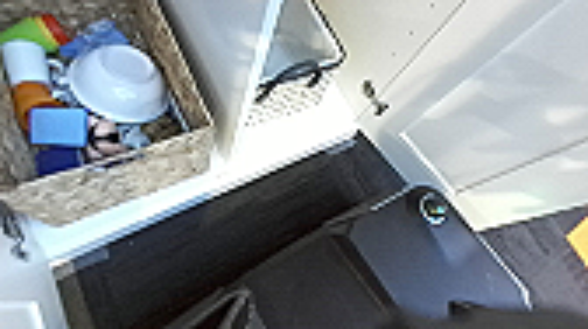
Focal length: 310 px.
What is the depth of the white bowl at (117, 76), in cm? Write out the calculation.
Physical span ~ 14.0 cm
Endpoints: (117, 47), (117, 120)
Span in pixels = 120 - 47 = 73 px
Depth = focal length * physical span / span in pixels = 310 * 14.0 / 73 = 59.5 cm
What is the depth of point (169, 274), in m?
0.687
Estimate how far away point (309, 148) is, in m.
0.843
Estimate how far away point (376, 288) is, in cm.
53.4
